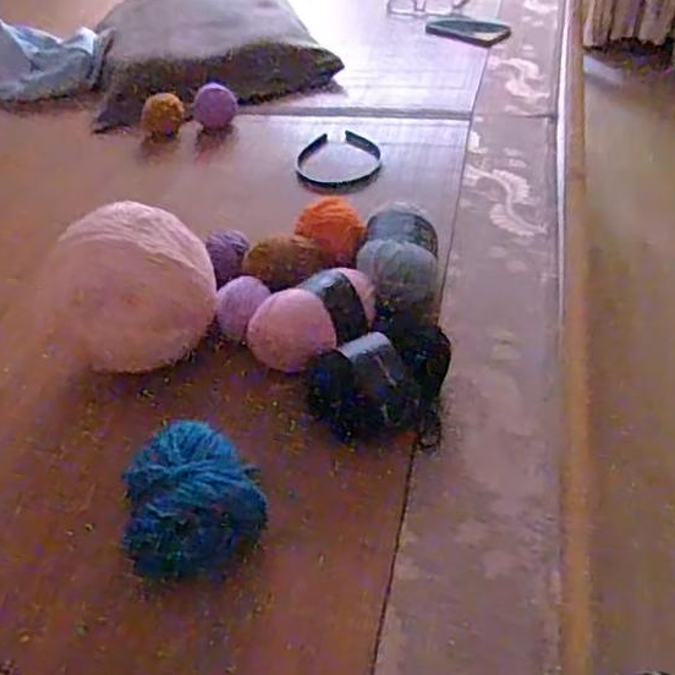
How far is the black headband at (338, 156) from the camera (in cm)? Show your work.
Edge pixels: (295, 161), (382, 161)
Actual size ≈ 11.5 cm
Apparent size = 382 - 295 = 87 px
Focal length ≈ 710 px
Distance = focal length * actual size / apparent size = 710 * 11.5 / 87 = 93.9 cm
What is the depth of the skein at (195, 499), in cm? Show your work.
Edge pixels: (186, 419), (186, 578)
Actual size ≈ 11.5 cm
Apparent size = 578 - 419 = 159 px
Distance = focal length * actual size / apparent size = 710 * 11.5 / 159 = 51.4 cm
